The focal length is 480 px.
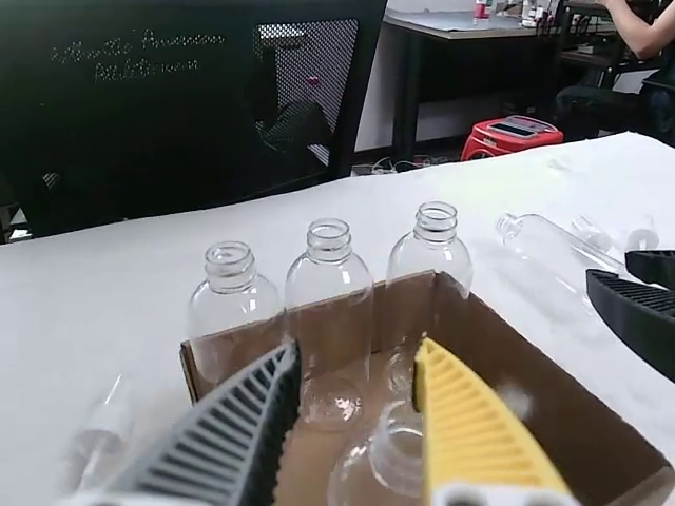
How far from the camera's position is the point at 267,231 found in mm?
542

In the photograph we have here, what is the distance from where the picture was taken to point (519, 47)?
230.8 cm

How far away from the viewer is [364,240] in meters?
0.529

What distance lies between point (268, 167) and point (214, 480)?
0.614 metres

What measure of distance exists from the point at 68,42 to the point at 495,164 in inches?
21.61

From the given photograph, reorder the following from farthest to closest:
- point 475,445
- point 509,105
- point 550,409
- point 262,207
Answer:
point 509,105 > point 262,207 > point 550,409 > point 475,445

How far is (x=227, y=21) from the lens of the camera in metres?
0.510

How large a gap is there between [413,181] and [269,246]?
0.243m

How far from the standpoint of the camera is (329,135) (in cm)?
71.9

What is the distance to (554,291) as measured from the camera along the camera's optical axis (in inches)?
17.88

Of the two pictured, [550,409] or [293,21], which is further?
[293,21]

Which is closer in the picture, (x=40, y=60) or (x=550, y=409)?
(x=550, y=409)

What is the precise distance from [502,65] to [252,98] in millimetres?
2080

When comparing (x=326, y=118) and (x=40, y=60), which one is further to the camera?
(x=326, y=118)

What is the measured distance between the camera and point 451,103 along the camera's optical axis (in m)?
2.358

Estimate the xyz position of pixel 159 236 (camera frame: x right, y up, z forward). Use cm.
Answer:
(-19.7, 2.0, 52.4)

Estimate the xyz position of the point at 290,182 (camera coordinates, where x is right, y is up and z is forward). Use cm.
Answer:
(-7.3, 10.9, 71.8)

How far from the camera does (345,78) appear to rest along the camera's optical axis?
666 millimetres

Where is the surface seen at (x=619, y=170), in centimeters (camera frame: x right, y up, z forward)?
(39.8, 12.0, 67.8)

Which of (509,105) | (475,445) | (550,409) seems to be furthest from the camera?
(509,105)

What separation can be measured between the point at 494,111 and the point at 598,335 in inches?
89.28

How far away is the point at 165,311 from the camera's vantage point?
42.1cm

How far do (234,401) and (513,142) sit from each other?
186.3 cm
